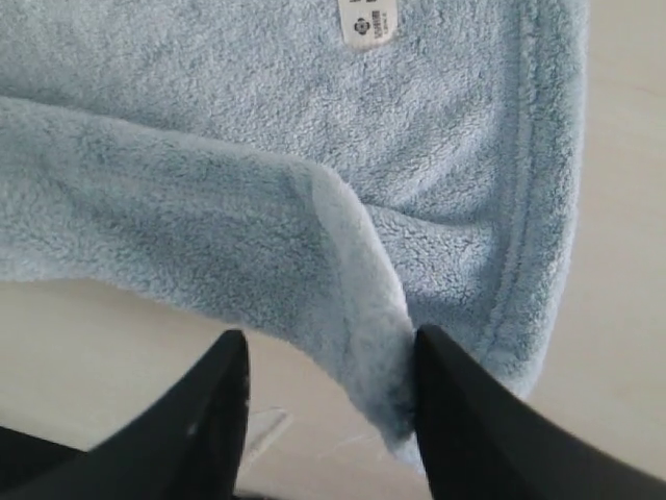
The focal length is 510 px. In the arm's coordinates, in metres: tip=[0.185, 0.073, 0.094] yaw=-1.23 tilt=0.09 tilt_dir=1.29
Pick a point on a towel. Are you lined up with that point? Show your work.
Towel: pixel (412, 223)
Spot straight below the gripper: (344, 231)
Offset right in the image ≈ 0.028 m
Offset up in the image ≈ 0.006 m
Image right, in the arm's axes = (cos(yaw), sin(yaw)) = (cos(-1.23), sin(-1.23)) = (0.334, -0.942)
Image up, in the arm's axes = (-sin(yaw), cos(yaw)) = (0.942, 0.334)
Move = offset right · image right + offset up · image up = 0.028 · (0.334, -0.942) + 0.006 · (0.942, 0.334) = (0.015, -0.024) m
New position = tip + move = (0.185, 0.073) + (0.015, -0.024) = (0.200, 0.049) m
Length of the move = √(0.015² + (-0.024)²) = 0.028 m
Lined up (within 0.02 m)? 0.028 ≥ 0.02, so no
